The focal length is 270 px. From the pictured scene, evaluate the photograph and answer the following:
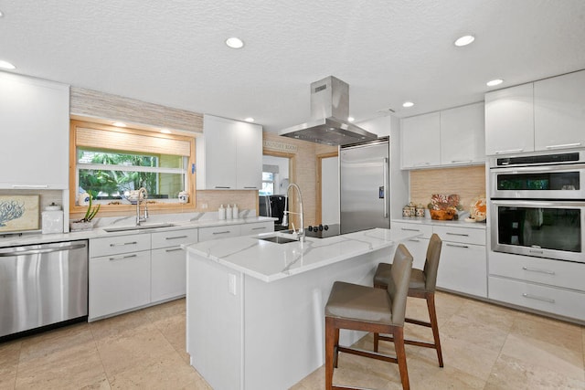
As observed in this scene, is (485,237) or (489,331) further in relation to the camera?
(485,237)

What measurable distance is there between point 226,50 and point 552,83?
317cm

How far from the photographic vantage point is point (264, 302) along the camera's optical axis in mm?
1641

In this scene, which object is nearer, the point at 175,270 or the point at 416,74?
the point at 416,74

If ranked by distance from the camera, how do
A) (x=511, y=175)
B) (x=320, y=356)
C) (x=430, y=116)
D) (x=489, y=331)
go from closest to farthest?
(x=320, y=356), (x=489, y=331), (x=511, y=175), (x=430, y=116)

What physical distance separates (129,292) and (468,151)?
4370 millimetres

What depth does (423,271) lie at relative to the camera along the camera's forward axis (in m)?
2.18

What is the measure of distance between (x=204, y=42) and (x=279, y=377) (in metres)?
2.41

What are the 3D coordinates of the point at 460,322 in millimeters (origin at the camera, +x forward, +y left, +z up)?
(2705, -1652, -1260)

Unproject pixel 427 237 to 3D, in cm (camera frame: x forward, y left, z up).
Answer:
(364, -179, -57)

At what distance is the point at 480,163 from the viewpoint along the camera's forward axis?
3.54 meters

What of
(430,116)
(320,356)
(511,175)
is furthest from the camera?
(430,116)

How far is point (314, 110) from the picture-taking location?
8.97 ft

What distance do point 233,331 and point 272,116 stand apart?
3120 mm

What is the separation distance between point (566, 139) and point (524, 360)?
6.90 ft

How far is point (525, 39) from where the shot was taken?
2.06 metres

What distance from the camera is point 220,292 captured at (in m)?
1.71

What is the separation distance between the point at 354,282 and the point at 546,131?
2.53 meters

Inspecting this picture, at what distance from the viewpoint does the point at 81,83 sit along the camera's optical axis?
283cm

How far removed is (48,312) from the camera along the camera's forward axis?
8.30ft

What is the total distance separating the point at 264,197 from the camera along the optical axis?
551 centimetres

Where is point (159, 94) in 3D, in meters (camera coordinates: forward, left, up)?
(3.16, 1.53, 1.16)

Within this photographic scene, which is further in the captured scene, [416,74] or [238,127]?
[238,127]
